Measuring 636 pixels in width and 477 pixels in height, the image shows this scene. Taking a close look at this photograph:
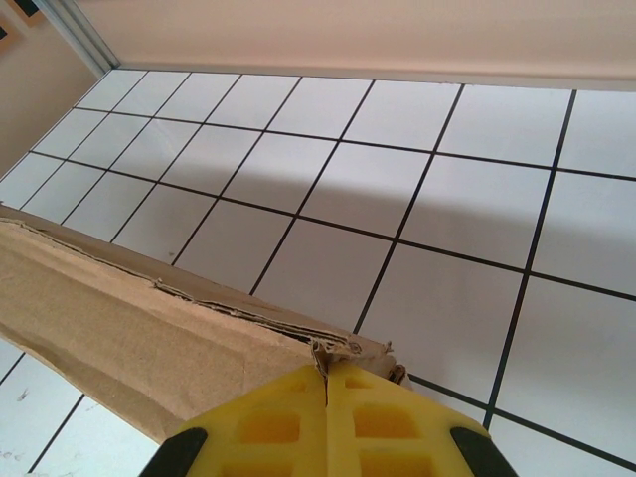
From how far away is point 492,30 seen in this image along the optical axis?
0.38 metres

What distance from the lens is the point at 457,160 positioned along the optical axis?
0.35 meters

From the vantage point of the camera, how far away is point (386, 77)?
445 millimetres

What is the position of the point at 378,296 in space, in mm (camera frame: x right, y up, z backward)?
(47, -42, -303)

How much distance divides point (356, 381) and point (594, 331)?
23.6cm

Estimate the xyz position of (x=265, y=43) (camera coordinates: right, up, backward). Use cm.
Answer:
(-7.0, 26.9, -52.6)

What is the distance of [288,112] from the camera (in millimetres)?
462

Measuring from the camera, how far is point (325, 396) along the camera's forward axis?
2.92 inches

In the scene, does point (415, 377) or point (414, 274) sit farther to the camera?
point (414, 274)

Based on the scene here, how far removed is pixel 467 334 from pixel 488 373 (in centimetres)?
2.8

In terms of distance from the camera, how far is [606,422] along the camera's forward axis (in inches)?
8.66

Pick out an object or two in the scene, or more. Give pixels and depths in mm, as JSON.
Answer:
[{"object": "box", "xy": [119, 338], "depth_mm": 142}]

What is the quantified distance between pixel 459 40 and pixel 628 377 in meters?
0.34

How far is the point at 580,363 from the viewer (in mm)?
239

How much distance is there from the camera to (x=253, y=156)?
438 mm

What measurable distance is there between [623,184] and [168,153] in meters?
0.47

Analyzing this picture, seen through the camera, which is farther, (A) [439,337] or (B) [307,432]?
(A) [439,337]

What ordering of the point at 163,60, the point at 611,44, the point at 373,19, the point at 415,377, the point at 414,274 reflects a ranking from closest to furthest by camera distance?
the point at 415,377
the point at 414,274
the point at 611,44
the point at 373,19
the point at 163,60
